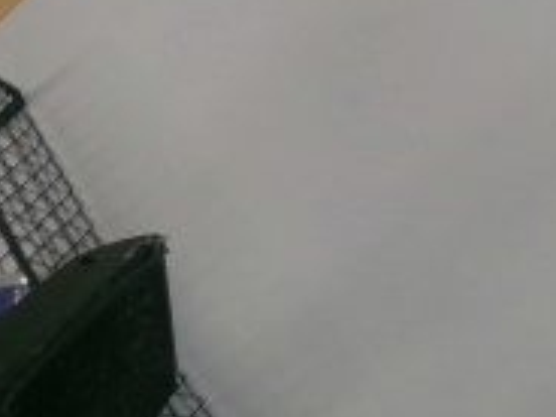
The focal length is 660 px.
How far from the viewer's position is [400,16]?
0.292 m

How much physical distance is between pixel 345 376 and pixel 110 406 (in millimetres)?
185

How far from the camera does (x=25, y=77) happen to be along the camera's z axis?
1.248 ft

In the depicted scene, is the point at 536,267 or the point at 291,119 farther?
the point at 291,119

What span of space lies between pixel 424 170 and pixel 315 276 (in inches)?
2.47

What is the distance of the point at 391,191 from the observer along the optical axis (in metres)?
0.269

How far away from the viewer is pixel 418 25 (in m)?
0.287

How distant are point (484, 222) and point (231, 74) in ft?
0.471

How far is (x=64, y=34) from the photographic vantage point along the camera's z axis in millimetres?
377

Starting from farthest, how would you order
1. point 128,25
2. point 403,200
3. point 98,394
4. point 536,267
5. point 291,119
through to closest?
point 128,25 > point 291,119 > point 403,200 > point 536,267 > point 98,394

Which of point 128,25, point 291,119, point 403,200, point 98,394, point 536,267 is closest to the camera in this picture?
point 98,394

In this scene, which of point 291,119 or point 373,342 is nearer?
point 373,342

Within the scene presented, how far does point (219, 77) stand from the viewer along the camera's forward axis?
325 mm

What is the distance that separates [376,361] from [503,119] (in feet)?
0.360

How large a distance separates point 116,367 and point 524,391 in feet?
0.605

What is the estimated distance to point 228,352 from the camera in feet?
0.920

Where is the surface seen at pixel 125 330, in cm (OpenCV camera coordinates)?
(-1.8, 1.5, 8.5)

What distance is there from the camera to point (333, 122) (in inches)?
11.44

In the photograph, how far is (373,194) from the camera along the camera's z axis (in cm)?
27.2

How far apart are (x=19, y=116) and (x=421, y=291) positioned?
0.238m

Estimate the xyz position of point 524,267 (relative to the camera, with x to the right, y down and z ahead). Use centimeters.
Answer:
(9.3, 2.2, 23.7)

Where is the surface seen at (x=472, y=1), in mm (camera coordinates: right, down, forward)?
(85, -91, 278)
